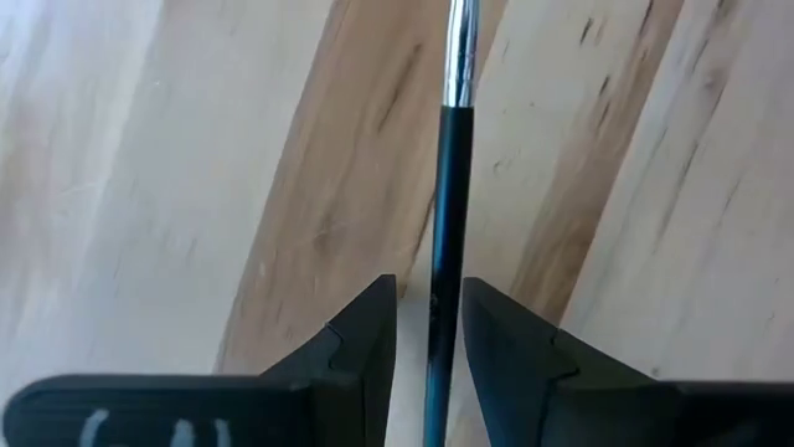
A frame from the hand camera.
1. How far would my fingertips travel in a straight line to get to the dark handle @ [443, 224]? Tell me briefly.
2.7 cm away.
